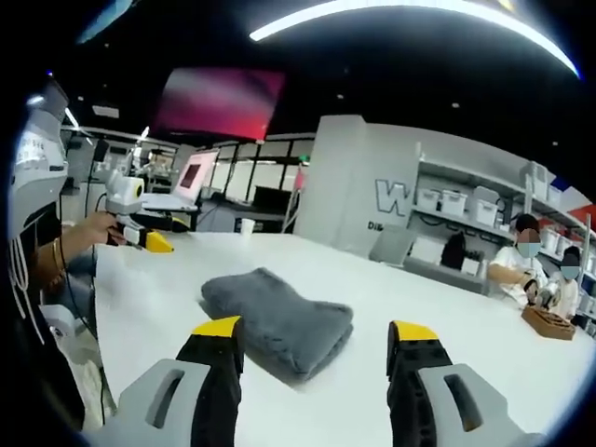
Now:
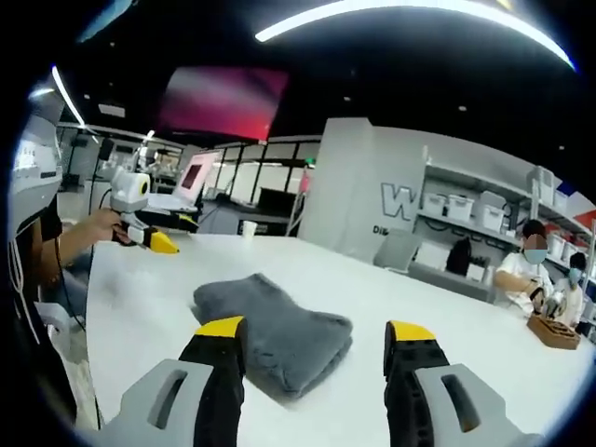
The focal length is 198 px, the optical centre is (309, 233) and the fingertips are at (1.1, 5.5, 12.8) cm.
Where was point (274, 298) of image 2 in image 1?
[278, 290]
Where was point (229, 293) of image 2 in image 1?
[236, 287]
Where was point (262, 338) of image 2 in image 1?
[271, 325]
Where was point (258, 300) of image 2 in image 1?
[264, 292]
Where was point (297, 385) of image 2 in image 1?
[306, 366]
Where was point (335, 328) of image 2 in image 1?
[337, 315]
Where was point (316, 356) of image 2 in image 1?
[321, 340]
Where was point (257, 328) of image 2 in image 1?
[265, 317]
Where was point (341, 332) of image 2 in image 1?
[342, 319]
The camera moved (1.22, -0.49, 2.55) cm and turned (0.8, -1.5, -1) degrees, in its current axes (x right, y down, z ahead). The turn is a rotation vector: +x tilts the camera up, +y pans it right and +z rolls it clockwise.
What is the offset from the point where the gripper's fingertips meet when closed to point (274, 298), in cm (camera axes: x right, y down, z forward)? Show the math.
Same point in image 1: (278, 290)
Lens distortion: small
With the camera's turn undone = (278, 290) rotated by (-0.8, 1.5, 1) degrees = (282, 292)
Shift in x = 282 − 274 = 8 px, too small to triangulate
Depth by eye ≈ 34.3 cm
Right of the camera ≈ -6.5 cm
Down from the camera ≈ 11.9 cm
From the fingertips = (right, down, depth) − fingertips = (-6.5, 11.9, 34.3) − (1.1, 5.5, 12.8) = (-7.6, 6.4, 21.5) cm
Would the fingertips close on that exact spot? no
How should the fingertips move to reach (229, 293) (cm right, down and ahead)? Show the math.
Same point in image 1: (236, 287)
Lens distortion: too large to triangulate
Depth by eye ≈ 32.0 cm
Right of the camera ≈ -14.3 cm
Down from the camera ≈ 10.8 cm
From the fingertips = (right, down, depth) − fingertips = (-14.3, 10.8, 32.0) − (1.1, 5.5, 12.8) = (-15.4, 5.3, 19.2) cm
Would the fingertips close on that exact spot? no
